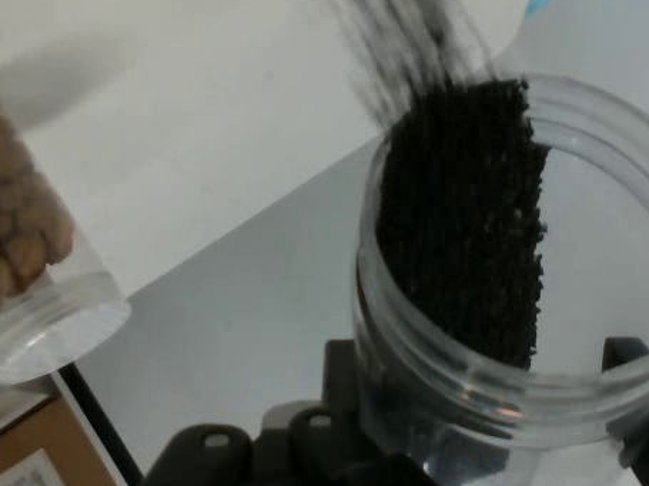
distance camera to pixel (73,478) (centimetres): 126
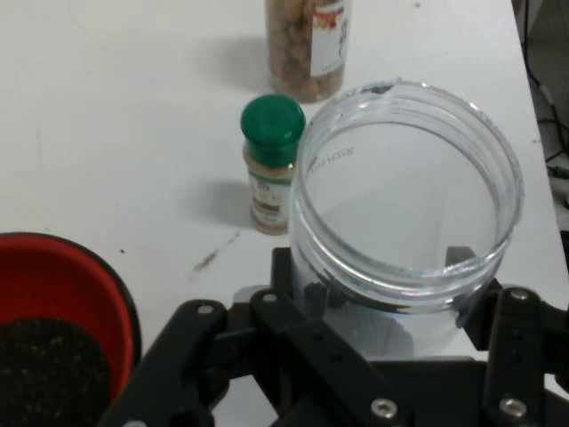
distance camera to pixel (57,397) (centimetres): 30
